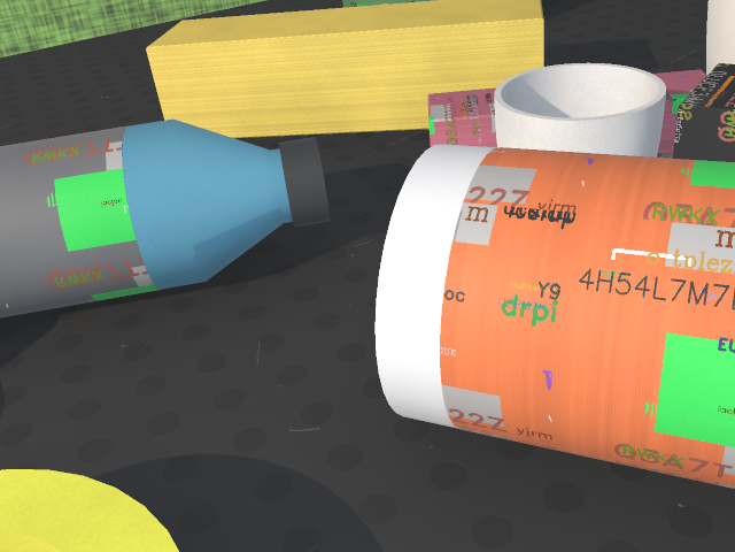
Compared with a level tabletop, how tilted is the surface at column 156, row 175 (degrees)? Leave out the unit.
46
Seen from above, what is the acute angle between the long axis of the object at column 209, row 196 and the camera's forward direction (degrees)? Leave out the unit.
85
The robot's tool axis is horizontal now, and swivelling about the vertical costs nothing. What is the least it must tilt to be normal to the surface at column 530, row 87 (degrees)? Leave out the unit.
1
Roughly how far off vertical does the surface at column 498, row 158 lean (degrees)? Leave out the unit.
86
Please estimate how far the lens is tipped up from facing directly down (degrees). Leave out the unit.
58
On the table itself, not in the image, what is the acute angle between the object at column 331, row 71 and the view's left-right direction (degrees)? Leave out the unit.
9
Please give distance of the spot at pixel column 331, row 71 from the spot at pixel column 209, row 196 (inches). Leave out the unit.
5.7
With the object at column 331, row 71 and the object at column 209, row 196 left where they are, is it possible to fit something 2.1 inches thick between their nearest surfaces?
yep
